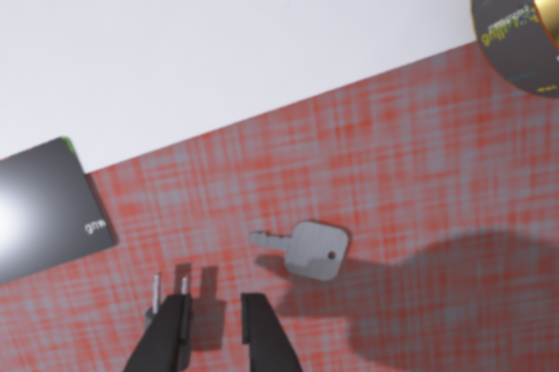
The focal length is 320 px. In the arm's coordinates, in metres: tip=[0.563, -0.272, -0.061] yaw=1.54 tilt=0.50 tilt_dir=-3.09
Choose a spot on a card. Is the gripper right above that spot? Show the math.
Card: pixel (11, 217)
Spot straight below the gripper: (222, 270)
Gap right in the image ≈ -0.099 m
Gap up in the image ≈ 0.026 m
Image right, in the arm's axes = (cos(yaw), sin(yaw)) = (cos(1.54), sin(1.54)) = (0.031, 1.000)
Image up, in the arm's axes = (-sin(yaw), cos(yaw)) = (-1.000, 0.031)
Move = gap right · image right + gap up · image up = -0.099 · (0.031, 1.000) + 0.026 · (-1.000, 0.031) = (-0.029, -0.098) m
Goal = tip + move = (0.563, -0.272) + (-0.029, -0.098) = (0.534, -0.370) m
Distance to move = √((-0.029)² + (-0.098)²) = 0.102 m
Lined up (within 0.02 m)? 0.102 ≥ 0.02, so no
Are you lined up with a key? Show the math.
Key: pixel (308, 249)
Spot straight below the gripper: (222, 270)
Gap right in the image ≈ 0.041 m
Gap up in the image ≈ 0.011 m
Image right, in the arm's axes = (cos(yaw), sin(yaw)) = (cos(1.54), sin(1.54)) = (0.031, 1.000)
Image up, in the arm's axes = (-sin(yaw), cos(yaw)) = (-1.000, 0.031)
Move = gap right · image right + gap up · image up = 0.041 · (0.031, 1.000) + 0.011 · (-1.000, 0.031) = (-0.010, 0.041) m
Goal = tip + move = (0.563, -0.272) + (-0.010, 0.041) = (0.553, -0.231) m
Distance to move = √((-0.010)² + 0.041²) = 0.042 m
Lined up (within 0.02 m)? 0.042 ≥ 0.02, so no
